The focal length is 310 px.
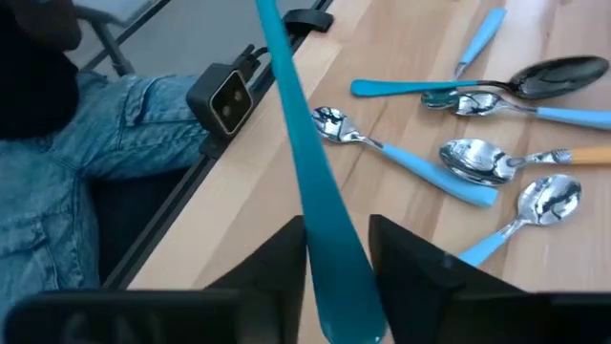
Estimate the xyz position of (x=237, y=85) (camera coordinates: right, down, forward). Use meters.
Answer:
(-0.060, -0.074, 0.260)

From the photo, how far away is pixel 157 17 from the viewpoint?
174.9cm

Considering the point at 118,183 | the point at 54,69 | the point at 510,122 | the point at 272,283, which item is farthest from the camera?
the point at 118,183

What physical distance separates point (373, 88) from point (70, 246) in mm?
558

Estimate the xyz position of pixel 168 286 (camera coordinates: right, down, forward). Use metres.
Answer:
(-0.100, 0.081, 0.219)

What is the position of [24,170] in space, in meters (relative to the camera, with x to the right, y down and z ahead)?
(-0.513, -0.005, 0.552)

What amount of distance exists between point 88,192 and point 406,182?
0.653 metres

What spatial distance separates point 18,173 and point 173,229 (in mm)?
513

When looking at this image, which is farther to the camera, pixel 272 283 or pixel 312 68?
pixel 312 68

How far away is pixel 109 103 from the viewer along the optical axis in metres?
0.605

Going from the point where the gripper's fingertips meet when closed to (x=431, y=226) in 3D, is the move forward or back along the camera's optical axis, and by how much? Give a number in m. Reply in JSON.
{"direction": "forward", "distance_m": 0.110}

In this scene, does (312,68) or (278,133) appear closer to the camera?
(278,133)

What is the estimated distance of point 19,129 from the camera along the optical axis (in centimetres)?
55.4

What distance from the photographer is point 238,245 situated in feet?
0.751

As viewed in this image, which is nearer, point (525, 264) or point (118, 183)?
point (525, 264)

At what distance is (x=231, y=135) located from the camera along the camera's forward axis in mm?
272

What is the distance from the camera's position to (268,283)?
0.060 meters

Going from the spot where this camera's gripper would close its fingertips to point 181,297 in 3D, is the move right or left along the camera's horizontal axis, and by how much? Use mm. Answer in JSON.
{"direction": "left", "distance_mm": 25}

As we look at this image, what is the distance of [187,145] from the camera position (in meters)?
0.579

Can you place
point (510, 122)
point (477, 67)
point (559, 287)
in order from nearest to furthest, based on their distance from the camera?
1. point (559, 287)
2. point (510, 122)
3. point (477, 67)

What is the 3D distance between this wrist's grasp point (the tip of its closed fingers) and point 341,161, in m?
0.149

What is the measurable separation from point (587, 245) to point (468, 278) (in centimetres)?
20.6

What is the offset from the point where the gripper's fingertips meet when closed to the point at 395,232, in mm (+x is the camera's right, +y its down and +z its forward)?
(15, -1, -20)

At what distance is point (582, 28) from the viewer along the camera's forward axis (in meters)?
0.298

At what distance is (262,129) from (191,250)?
0.391 feet

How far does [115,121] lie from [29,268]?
0.281 m

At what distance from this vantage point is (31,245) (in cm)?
48.3
